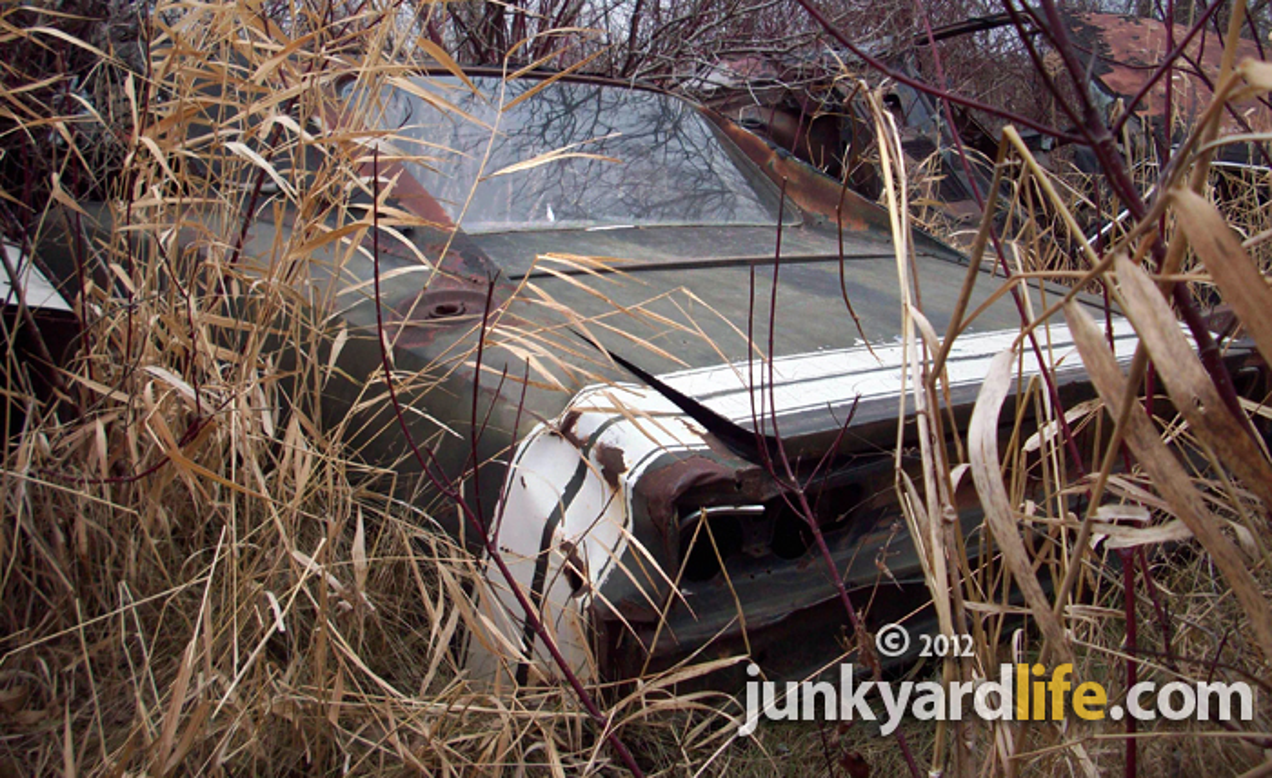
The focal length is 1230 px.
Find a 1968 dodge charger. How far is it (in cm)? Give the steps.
Position in the image: (635, 371)
Edge pixels: (344, 99), (925, 589)
Size in the image = sqrt((925 - 344)^2 + (589 - 99)^2) = 760 px
Physical size: about 176.6 cm
Distance = focal length * physical size / size in the image = 1230 * 176.6 / 760 = 285.8 cm
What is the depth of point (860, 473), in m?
2.71
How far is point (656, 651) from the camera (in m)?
2.53
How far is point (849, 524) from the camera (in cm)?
281.4
